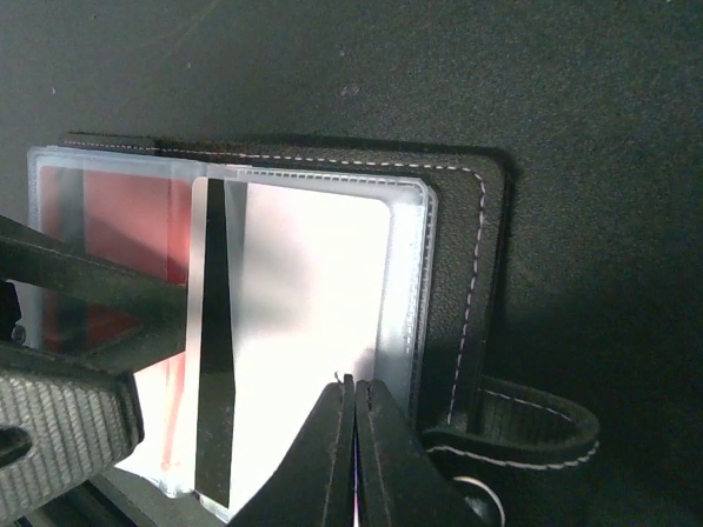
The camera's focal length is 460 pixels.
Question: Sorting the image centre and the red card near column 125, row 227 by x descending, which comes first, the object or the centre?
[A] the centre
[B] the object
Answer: A

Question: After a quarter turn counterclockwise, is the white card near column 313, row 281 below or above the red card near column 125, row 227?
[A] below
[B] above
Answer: B

